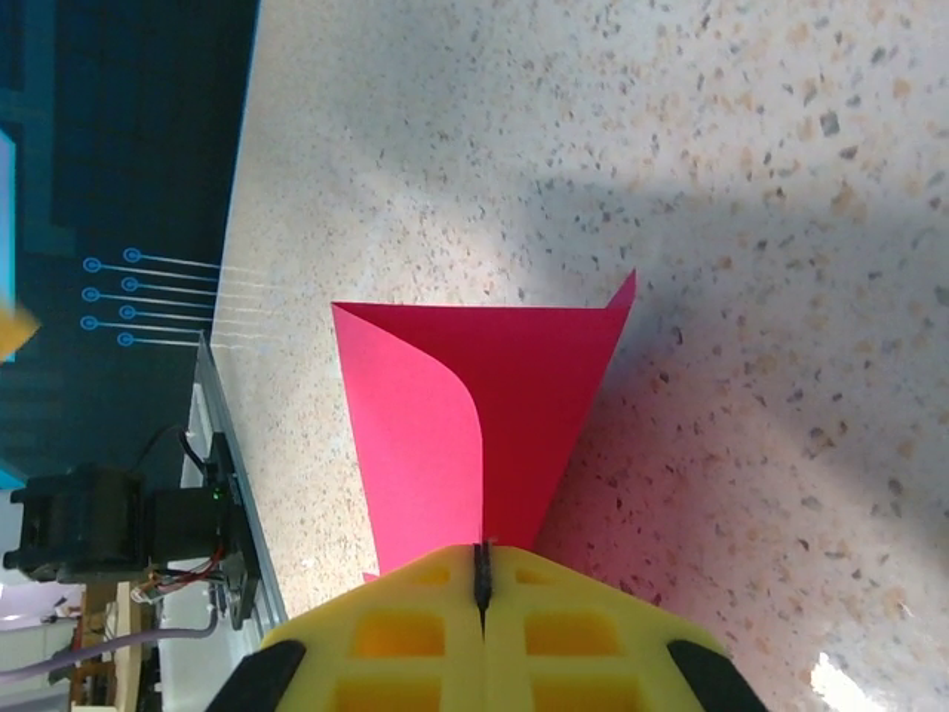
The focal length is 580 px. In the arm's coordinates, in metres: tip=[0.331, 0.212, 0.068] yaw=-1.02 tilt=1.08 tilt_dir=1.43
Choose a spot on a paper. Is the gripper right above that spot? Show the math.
Paper: pixel (490, 393)
Going straight down, the gripper lands at: (713, 538)
Error right in the picture ≈ -0.017 m
Error up in the picture ≈ 0.032 m
Picture right, in the arm's axes = (cos(yaw), sin(yaw)) = (cos(-1.02), sin(-1.02)) = (0.523, -0.852)
Picture up, in the arm's axes = (-sin(yaw), cos(yaw)) = (0.852, 0.523)
Move = error right × picture right + error up × picture up = -0.017 × (0.523, -0.852) + 0.032 × (0.852, 0.523) = (0.018, 0.031) m
Goal = tip + move = (0.331, 0.212) + (0.018, 0.031) = (0.349, 0.243) m
Length of the move = √(0.018² + 0.031²) = 0.036 m
Lined up (within 0.02 m)? 0.036 ≥ 0.02, so no
